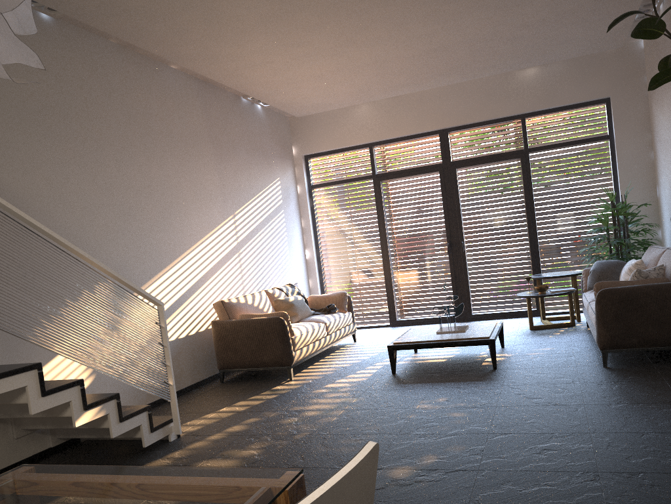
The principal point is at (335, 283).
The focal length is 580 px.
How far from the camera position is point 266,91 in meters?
7.41

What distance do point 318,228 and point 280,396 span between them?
456 centimetres

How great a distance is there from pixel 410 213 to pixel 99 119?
501cm

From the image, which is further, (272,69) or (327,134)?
(327,134)

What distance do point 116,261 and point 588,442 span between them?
4160 mm

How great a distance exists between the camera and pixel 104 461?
415 cm

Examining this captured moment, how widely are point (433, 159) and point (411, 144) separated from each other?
424 millimetres

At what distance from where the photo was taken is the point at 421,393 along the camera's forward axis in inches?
194

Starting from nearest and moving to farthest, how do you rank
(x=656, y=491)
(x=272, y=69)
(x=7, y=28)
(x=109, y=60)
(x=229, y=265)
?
(x=7, y=28)
(x=656, y=491)
(x=109, y=60)
(x=272, y=69)
(x=229, y=265)

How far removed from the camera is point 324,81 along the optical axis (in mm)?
7293

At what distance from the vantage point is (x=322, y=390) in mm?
5473

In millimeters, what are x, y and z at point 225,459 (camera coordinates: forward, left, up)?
(3871, 737, -1166)

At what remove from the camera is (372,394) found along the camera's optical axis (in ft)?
16.7

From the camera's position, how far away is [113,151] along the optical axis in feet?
17.8

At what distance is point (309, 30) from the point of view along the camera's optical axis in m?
5.58

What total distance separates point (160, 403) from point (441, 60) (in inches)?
200

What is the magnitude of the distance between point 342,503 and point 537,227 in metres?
8.11

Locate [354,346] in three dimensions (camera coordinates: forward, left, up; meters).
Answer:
(7.76, -0.26, -0.84)

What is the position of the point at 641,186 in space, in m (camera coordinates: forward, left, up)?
(7.76, -4.10, 1.30)

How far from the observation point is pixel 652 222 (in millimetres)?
7763

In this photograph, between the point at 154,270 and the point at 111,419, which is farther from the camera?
the point at 154,270

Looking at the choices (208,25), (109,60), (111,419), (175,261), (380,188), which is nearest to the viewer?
(111,419)

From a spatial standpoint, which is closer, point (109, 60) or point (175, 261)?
point (109, 60)
